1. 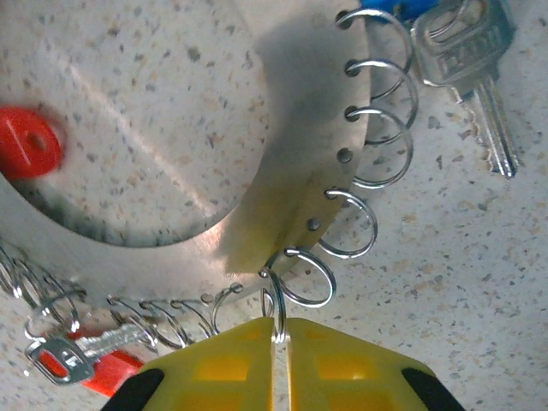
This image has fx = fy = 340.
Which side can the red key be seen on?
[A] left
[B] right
A
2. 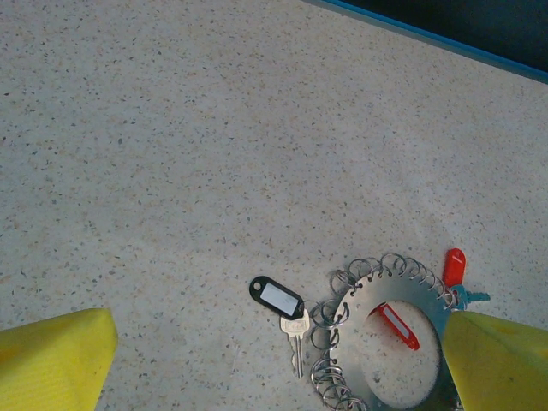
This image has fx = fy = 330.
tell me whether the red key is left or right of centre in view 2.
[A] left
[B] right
B
